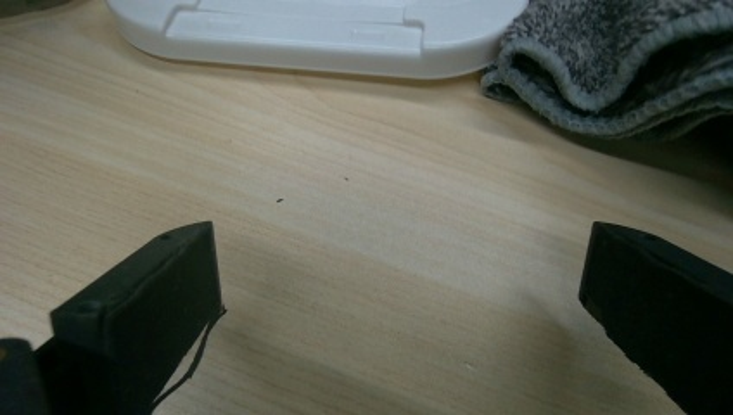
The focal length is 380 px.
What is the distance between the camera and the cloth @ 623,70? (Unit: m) Maybe 0.103 meters.
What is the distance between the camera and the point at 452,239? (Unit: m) Maybe 0.113 meters.
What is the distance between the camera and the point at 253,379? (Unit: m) Maybe 0.096 meters.
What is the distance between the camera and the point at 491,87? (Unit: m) Maybe 0.137 meters.
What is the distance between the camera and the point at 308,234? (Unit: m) Maybe 0.114 meters.
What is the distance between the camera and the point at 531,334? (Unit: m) Maybe 0.101 meters.
